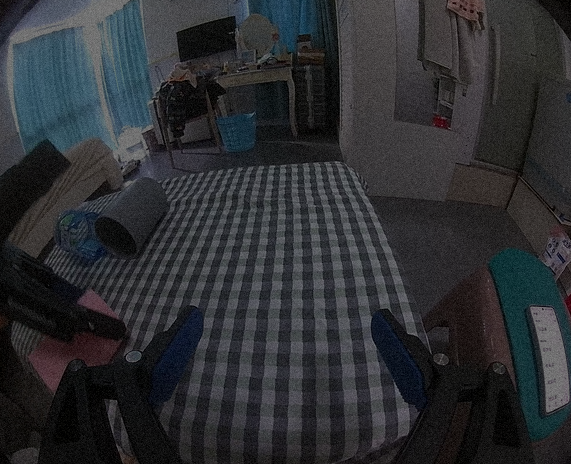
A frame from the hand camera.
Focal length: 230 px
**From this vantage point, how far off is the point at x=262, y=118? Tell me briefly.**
242.2 centimeters, roughly.

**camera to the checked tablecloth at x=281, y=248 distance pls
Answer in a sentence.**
I'd say 24.3 centimeters.

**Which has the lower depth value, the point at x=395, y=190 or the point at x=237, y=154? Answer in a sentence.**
That would be the point at x=395, y=190.

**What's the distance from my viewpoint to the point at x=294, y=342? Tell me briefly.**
Approximately 16.3 centimeters.

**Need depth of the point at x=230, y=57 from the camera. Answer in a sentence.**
That's 200.2 centimeters.

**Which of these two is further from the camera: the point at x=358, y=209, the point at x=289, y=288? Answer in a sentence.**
The point at x=358, y=209 is deeper.

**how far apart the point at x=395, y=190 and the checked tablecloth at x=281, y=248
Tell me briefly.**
About 114.7 centimeters, straight-line.

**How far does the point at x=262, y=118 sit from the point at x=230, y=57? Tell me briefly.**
Looks like 85.3 centimeters.

